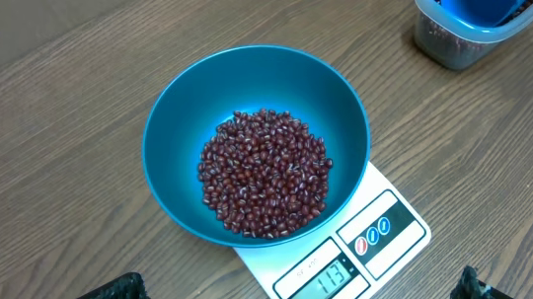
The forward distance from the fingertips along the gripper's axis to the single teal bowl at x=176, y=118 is 18.6 centimetres.
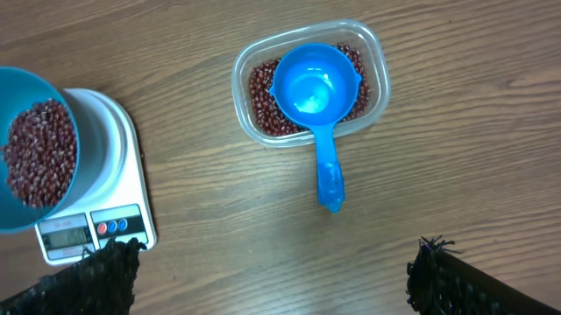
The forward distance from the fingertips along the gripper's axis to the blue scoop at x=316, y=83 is 26.4 centimetres.
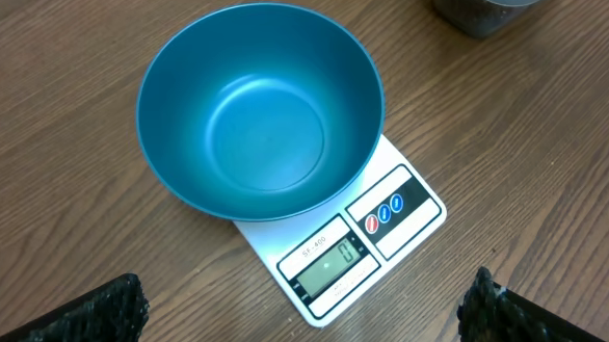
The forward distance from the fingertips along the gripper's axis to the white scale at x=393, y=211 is 17.4 centimetres.
